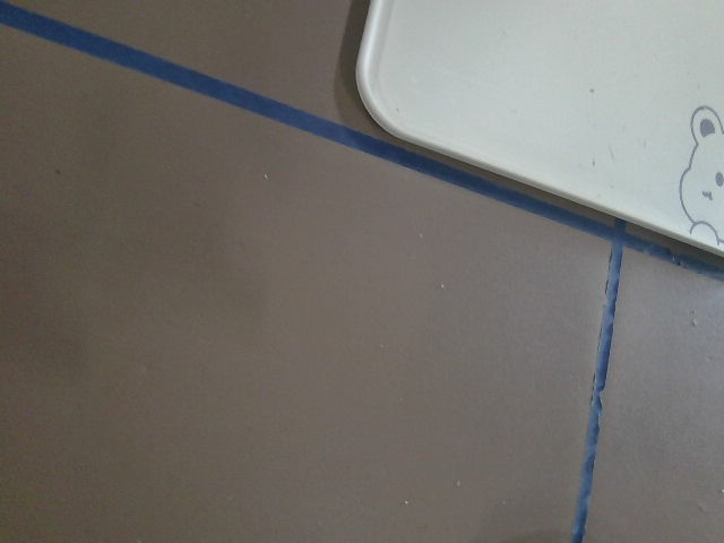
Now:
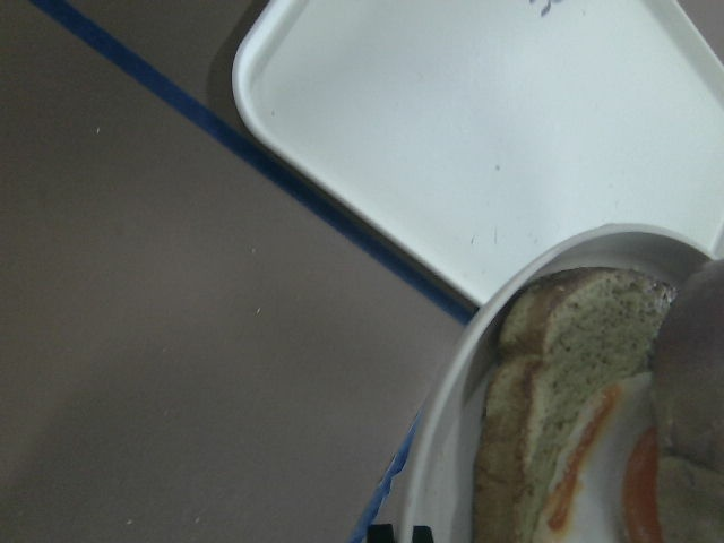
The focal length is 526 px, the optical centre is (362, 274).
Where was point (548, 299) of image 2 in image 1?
out of view
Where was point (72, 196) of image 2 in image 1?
[267, 241]
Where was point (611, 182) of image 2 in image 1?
[688, 67]
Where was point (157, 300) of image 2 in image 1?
[363, 309]
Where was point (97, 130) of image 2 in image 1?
[266, 177]
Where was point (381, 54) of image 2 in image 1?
[463, 22]
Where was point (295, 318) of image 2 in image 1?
[475, 286]
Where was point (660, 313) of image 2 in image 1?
out of view
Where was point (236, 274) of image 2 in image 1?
[416, 263]
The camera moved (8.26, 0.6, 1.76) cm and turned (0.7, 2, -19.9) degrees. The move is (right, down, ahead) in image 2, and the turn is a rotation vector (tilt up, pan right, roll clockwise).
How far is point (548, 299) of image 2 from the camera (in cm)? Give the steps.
In image 1: out of view, so can't triangulate
Depth ≈ 17.2 cm
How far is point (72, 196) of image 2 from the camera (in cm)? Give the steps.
In image 1: (267, 241)
Lens distortion: small
With the camera's turn undone = (267, 241) rotated by (-0.7, -2, 19.9) degrees = (264, 213)
Parallax in x = 264 - 72 = 192 px
Pixels from centre = 264 - 362 = -98 px
Depth = (focal length · move right - pixels from centre · move ahead) / parallax = (526 · 8.26 - (-98) · 1.76) / 192 = (4344.76 - (-172.48)) / 192 = 4517.24 / 192 = 23.5 cm
